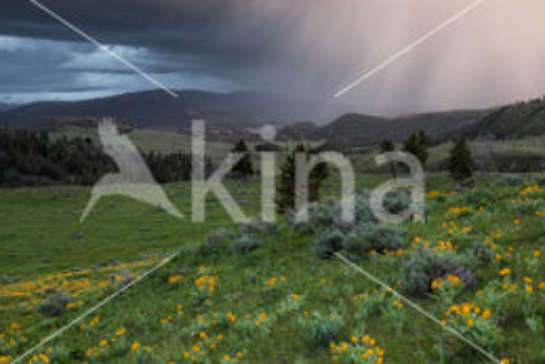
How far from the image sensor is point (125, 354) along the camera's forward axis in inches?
446

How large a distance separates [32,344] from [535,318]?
12.7 m

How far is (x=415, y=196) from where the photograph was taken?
19147 mm

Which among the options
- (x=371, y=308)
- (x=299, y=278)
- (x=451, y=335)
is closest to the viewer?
(x=451, y=335)

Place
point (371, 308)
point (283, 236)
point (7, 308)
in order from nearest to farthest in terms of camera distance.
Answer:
point (371, 308)
point (283, 236)
point (7, 308)

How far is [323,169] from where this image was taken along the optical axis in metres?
67.3

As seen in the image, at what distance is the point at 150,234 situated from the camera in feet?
204

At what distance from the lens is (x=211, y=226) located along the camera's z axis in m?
63.7

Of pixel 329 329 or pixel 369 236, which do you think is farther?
pixel 369 236

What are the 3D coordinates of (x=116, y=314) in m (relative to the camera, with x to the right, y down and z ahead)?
(-4.42, 3.77, 14.97)

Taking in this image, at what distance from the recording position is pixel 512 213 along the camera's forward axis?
1400 centimetres

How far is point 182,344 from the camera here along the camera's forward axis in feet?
35.1

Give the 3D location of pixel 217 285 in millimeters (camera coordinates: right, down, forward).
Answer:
(-1570, 2922, 14977)

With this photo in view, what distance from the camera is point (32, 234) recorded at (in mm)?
68561

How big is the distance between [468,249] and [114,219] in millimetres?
70177

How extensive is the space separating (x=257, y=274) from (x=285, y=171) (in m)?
39.6

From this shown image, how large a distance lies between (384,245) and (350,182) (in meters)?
16.7

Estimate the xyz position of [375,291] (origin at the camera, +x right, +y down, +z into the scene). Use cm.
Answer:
(201, 218, 1063)

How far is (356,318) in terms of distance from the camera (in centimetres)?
935

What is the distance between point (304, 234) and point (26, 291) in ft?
70.9

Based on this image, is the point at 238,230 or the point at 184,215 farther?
the point at 184,215

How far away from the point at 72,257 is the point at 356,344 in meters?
49.0

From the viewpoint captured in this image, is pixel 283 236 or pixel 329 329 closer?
pixel 329 329
